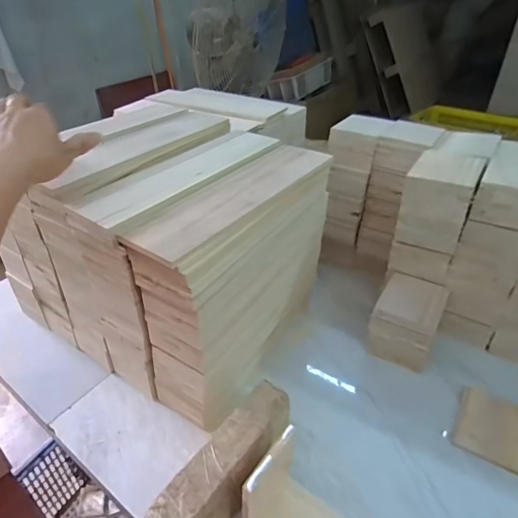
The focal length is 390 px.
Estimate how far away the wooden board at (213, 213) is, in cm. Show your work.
Endpoints: (142, 252), (324, 153)
True size ≈ 26.3 cm
Size in the image = sqrt((324 - 142)^2 + (252 - 153)^2) = 207 px
Distance = focal length * true size / size in the image = 390 * 26.3 / 207 = 49.6 cm
